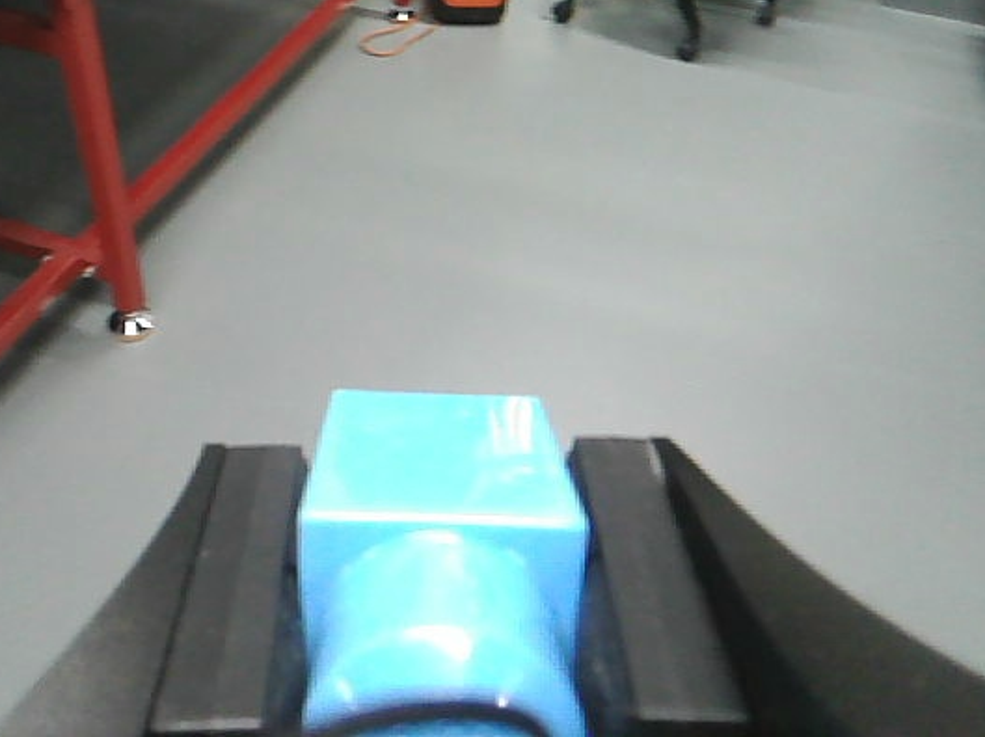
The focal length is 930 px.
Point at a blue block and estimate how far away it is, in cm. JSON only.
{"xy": [444, 522], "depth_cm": 9.5}
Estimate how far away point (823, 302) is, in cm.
182.8
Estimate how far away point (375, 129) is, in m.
2.201
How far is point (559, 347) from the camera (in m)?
1.677
